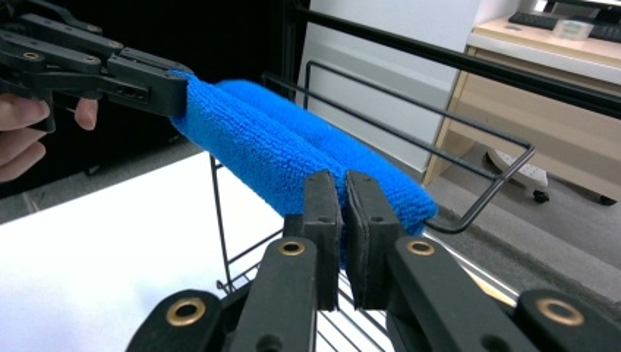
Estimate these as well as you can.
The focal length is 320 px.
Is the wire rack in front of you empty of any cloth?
No, a cloth is draped over it.
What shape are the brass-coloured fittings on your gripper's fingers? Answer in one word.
Round
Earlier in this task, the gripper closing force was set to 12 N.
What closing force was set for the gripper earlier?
12 N
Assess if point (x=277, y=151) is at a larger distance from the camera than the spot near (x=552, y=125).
no
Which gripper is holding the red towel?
The towel is blue, not red.
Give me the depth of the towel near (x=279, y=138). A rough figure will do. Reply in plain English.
Around 13 centimetres.
